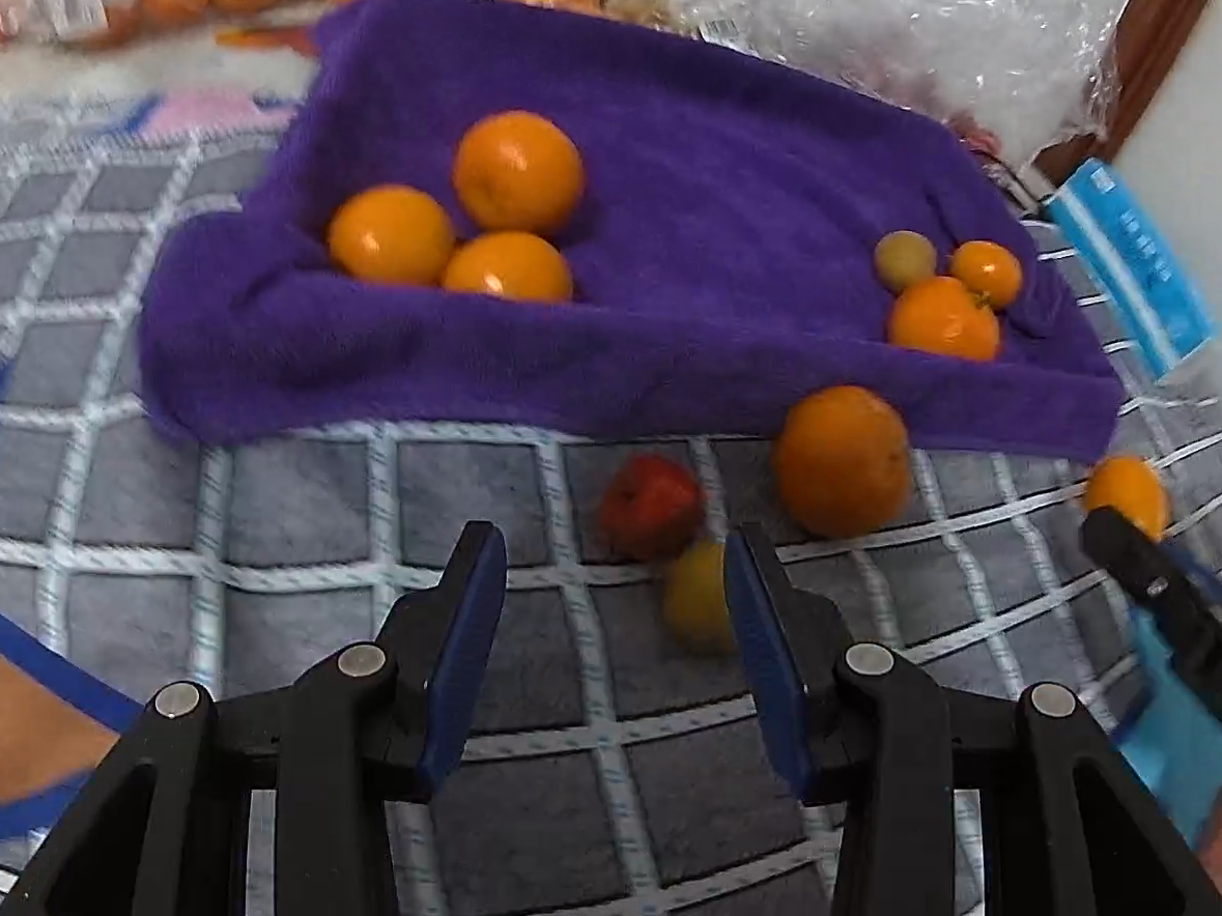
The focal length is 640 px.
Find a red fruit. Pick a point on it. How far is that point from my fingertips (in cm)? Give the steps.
Where the fingertips would meet: pixel (614, 543), depth ≈ 13.1 cm
Red fruit: pixel (652, 510), depth ≈ 13.7 cm
Ahead = object depth - fingertip depth = 13.7 - 13.1 = 0.6 cm
Right of the fingertips ≈ 0.8 cm
Down from the fingertips ≈ -0.6 cm
Straight-line distance = √(ahead² + right² + down²) = √(0.6² + 0.8² + (-0.6)²) = 1.2 cm
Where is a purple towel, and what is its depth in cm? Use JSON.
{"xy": [743, 188], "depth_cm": 26.3}
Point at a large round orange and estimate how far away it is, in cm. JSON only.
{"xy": [842, 450], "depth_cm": 15.1}
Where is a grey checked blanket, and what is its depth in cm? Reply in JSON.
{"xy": [617, 847], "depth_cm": 10.0}
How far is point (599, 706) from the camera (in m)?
0.121
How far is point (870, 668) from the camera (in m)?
0.072
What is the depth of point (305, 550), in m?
0.123
